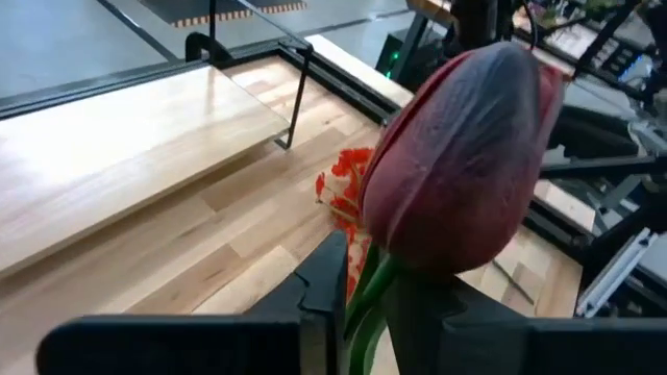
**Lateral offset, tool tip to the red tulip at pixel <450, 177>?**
0.6 in right

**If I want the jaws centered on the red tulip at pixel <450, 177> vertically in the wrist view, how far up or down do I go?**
1.3 in up

